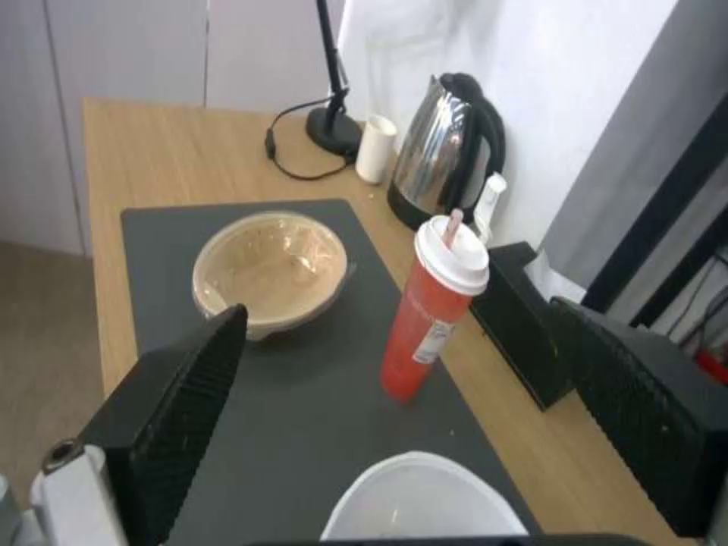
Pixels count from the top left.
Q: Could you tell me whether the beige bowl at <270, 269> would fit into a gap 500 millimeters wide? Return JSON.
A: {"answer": true}
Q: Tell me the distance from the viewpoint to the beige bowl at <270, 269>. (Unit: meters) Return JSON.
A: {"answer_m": 0.531}
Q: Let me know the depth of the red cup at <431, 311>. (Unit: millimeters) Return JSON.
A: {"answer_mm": 414}
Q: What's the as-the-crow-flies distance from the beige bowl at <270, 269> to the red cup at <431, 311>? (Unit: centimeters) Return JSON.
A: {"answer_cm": 24.5}
